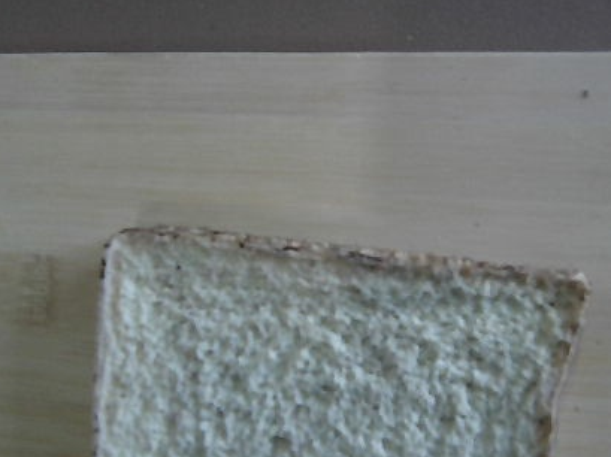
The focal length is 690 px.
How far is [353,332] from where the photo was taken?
0.521 feet

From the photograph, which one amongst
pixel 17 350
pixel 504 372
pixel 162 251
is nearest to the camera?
pixel 504 372

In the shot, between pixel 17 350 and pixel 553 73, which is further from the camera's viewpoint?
pixel 17 350

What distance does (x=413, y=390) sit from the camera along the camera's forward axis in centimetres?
15.3

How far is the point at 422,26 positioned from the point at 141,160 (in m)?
0.082

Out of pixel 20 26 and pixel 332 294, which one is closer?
pixel 332 294

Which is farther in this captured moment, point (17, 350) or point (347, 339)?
point (17, 350)

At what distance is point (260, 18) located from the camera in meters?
0.191

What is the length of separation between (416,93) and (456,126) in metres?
0.013

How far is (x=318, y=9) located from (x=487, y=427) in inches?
4.54

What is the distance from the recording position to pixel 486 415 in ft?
0.489

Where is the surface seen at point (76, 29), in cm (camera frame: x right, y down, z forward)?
(-6.6, -5.8, 20.6)

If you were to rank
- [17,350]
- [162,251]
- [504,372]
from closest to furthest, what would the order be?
[504,372], [162,251], [17,350]

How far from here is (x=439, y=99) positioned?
16.7 centimetres

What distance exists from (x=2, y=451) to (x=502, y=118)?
0.159 m

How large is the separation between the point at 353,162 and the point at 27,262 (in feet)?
0.308

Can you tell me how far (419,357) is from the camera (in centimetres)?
15.2

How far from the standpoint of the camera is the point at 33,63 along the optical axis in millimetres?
199

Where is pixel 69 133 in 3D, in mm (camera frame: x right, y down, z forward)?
(-64, -26, 195)

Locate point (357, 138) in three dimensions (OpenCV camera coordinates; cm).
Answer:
(1.3, -2.3, 17.2)

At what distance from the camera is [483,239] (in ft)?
0.524

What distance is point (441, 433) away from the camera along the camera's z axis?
15.2 cm

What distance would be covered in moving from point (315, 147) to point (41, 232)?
80mm
